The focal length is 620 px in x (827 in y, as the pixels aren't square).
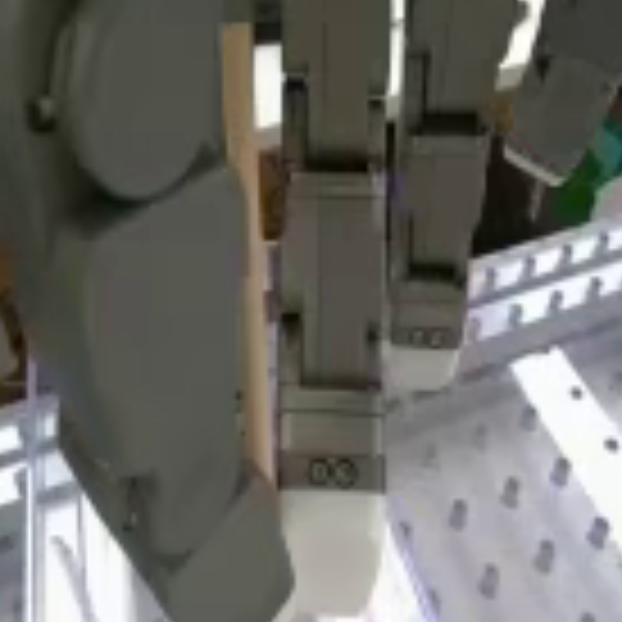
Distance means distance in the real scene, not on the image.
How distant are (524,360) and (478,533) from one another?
8.7cm

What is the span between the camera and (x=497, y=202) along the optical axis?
96.1cm

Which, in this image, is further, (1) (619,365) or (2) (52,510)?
(1) (619,365)

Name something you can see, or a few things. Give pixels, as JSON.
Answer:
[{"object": "chopstick", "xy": [261, 261]}]

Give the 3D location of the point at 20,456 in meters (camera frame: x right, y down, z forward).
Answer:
(-0.138, 0.052, 0.292)

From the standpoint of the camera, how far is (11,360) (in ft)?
4.618

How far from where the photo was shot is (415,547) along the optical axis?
0.254 meters

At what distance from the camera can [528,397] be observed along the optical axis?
300 millimetres

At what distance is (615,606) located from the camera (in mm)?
235

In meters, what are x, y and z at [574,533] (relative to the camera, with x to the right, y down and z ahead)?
(0.107, 0.068, 0.254)

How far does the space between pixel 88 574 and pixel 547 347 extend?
0.231 metres

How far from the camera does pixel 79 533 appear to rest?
254 mm

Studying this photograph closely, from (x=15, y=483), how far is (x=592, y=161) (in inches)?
46.47

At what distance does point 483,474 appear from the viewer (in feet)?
0.903

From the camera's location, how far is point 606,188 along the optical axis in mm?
1133

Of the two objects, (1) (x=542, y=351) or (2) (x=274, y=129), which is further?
(2) (x=274, y=129)

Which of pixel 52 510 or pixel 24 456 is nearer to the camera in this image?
pixel 52 510

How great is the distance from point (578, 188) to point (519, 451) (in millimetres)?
1034
